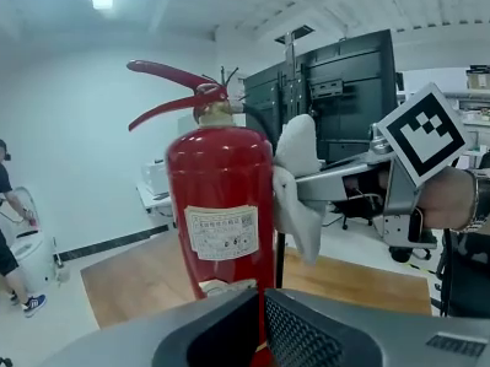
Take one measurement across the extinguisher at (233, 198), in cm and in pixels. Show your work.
True size ≈ 10.9 cm
Edge pixels: (176, 221), (271, 184)
Size in the image = √((271 − 176)² + (221 − 184)²) = 102 px
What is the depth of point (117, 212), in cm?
194.9
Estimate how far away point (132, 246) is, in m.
2.05
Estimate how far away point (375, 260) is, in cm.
152.5
